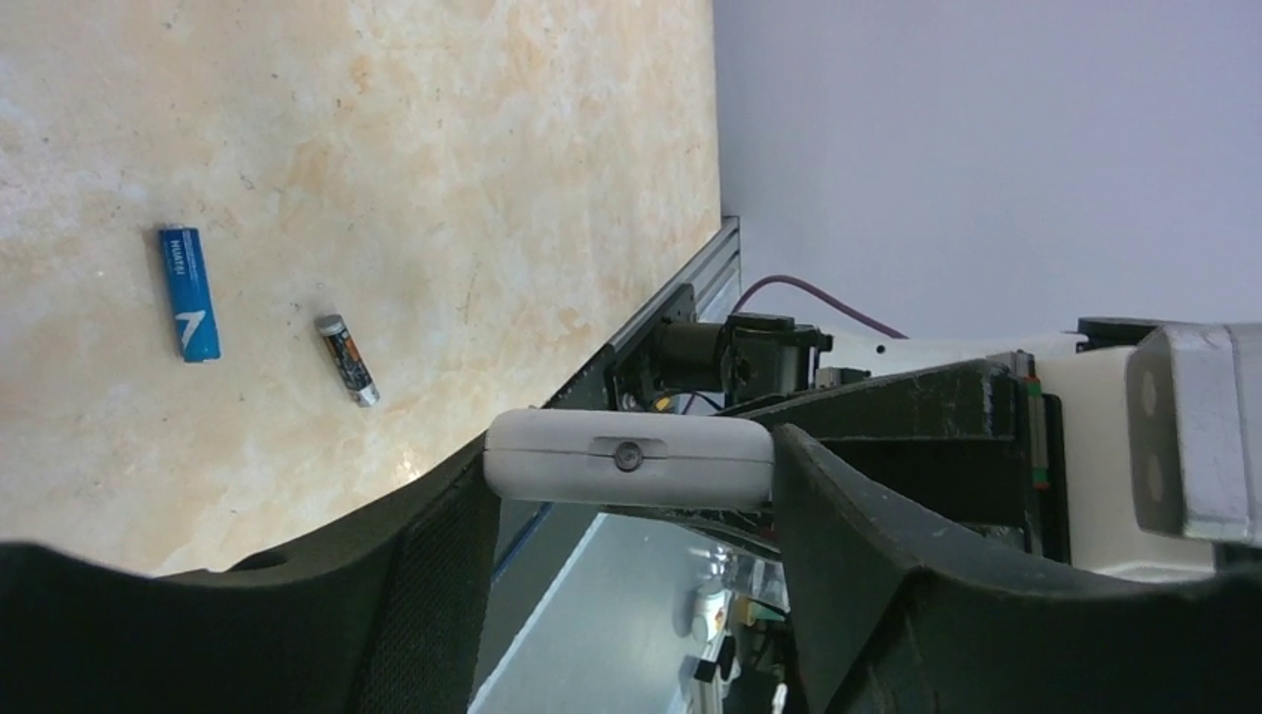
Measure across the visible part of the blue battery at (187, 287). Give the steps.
True size ≈ 4.2 cm
Edges: (177, 227), (201, 361)
Size in pixels = √((201 − 177)² + (361 − 227)²) = 136 px
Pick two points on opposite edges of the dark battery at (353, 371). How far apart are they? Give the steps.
True size ≈ 4.2 cm
Edges: (325, 315), (370, 405)
Size in pixels = √((370 − 325)² + (405 − 315)²) = 101 px
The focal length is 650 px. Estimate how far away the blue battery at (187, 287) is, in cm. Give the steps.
Depth = focal length × true size / size in pixels = 650 × 4.2 / 136 = 20.1 cm
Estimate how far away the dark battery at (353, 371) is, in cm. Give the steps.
Depth = focal length × true size / size in pixels = 650 × 4.2 / 101 = 27.0 cm
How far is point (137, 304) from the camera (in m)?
0.19
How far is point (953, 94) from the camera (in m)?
0.67
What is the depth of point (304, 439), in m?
0.25
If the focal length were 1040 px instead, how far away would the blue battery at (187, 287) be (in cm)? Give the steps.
Depth = focal length × true size / size in pixels = 1040 × 4.2 / 136 = 32.1 cm
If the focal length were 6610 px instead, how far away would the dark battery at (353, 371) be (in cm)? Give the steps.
Depth = focal length × true size / size in pixels = 6610 × 4.2 / 101 = 274.9 cm
